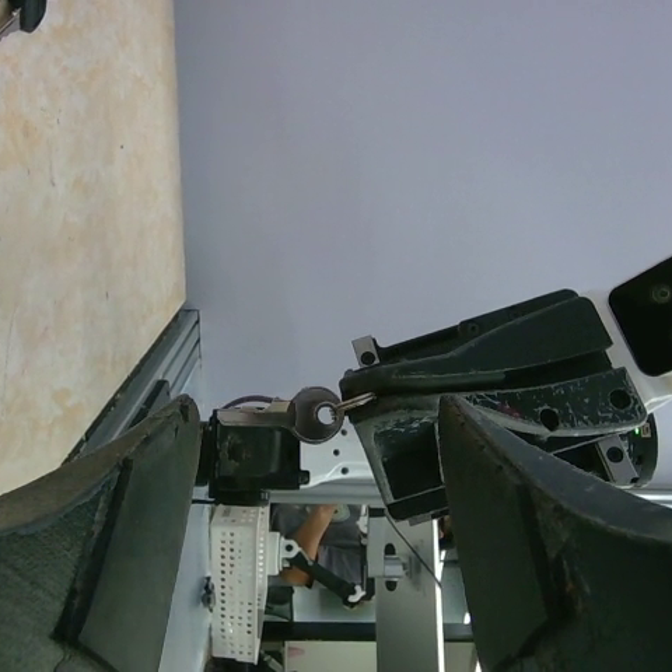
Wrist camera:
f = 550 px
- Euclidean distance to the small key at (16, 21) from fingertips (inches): 10.8
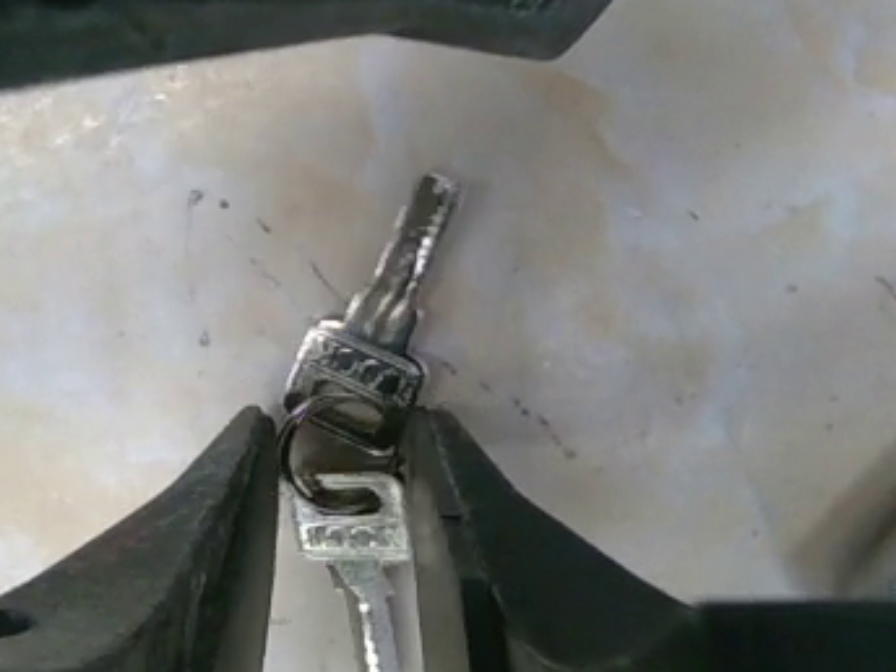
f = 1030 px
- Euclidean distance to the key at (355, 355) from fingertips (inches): 0.4
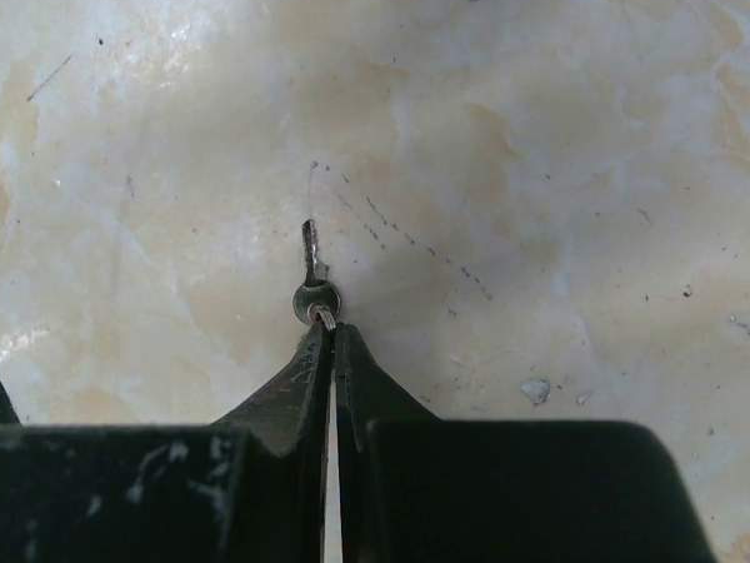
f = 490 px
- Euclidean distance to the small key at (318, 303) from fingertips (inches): 0.4
